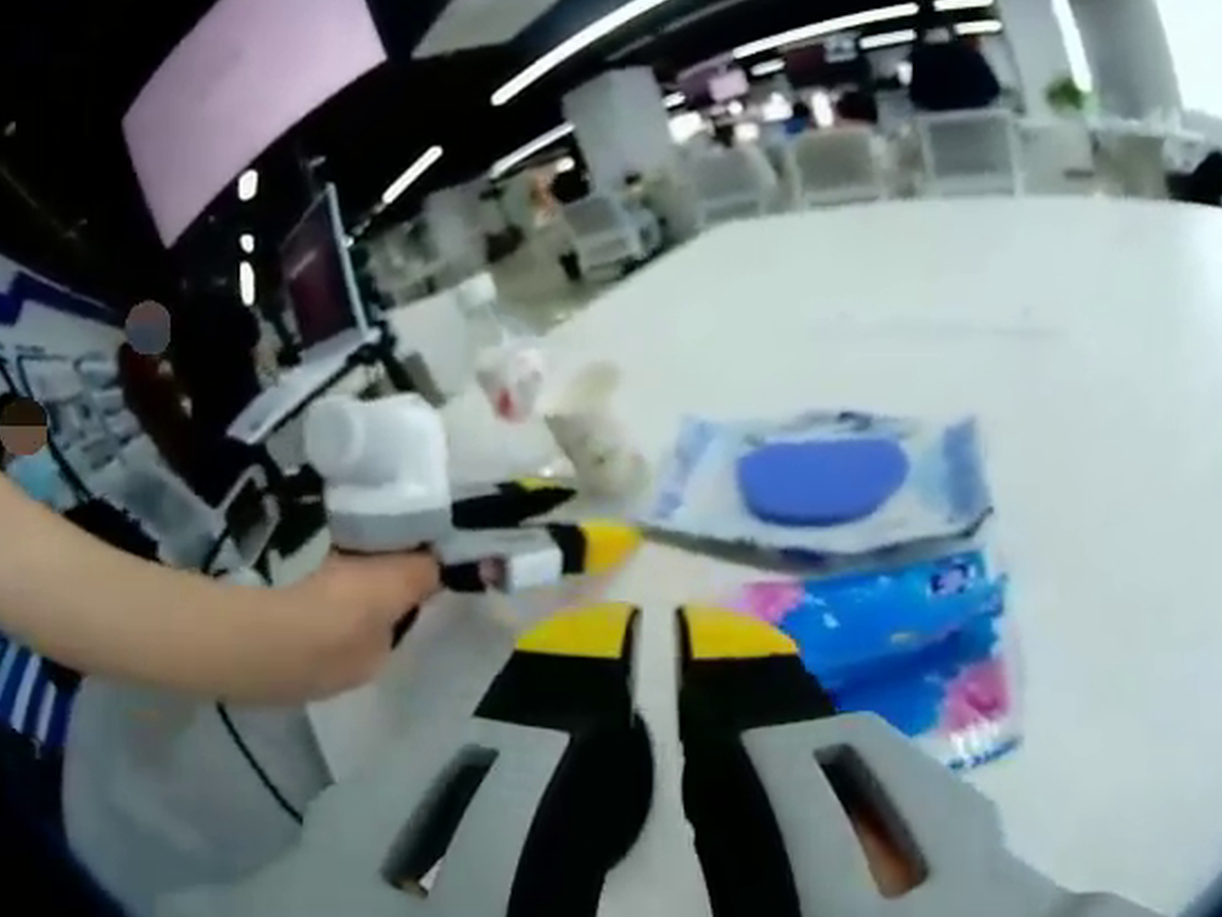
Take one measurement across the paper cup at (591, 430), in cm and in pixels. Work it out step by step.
Real size ≈ 9.3 cm
Endpoints: (576, 375), (608, 494)
Apparent size = √((608 - 576)² + (494 - 375)²) = 123 px
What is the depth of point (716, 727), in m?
0.061
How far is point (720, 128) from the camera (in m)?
2.945
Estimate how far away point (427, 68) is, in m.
3.171
